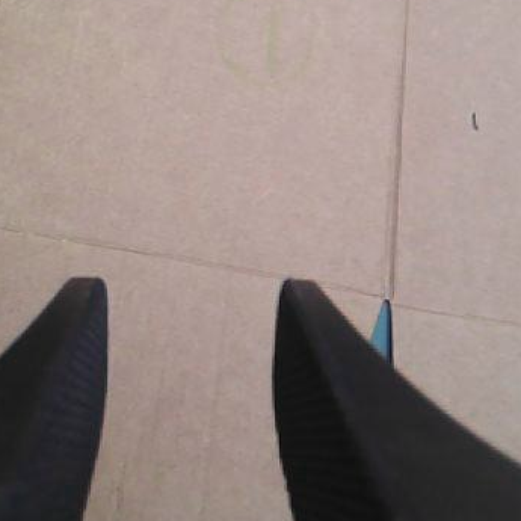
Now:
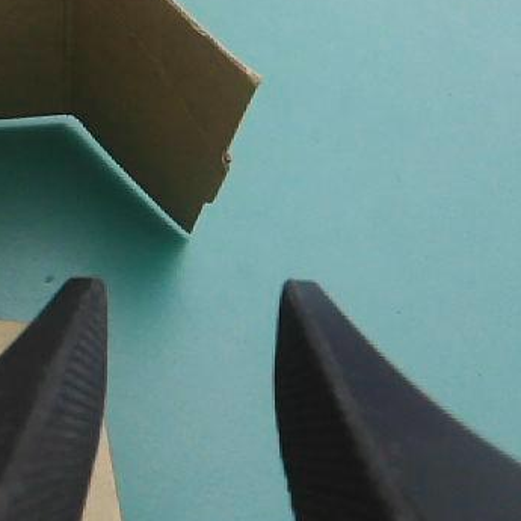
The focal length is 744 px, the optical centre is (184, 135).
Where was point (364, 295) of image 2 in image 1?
out of view
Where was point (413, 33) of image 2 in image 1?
out of view
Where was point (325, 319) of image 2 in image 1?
on the gripper
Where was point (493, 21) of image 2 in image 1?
out of view
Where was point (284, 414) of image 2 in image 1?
on the gripper
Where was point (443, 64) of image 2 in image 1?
out of view
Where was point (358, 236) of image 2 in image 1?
out of view
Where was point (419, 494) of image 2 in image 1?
on the gripper
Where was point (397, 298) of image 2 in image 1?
out of view
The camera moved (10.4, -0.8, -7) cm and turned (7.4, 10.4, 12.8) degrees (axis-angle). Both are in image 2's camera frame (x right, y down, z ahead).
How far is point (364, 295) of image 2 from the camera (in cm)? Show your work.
Same point in image 1: out of view, so can't triangulate
Estimated depth ≈ 41.2 cm
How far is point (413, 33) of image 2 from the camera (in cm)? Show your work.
Same point in image 1: out of view, so can't triangulate
Estimated depth ≈ 50.9 cm
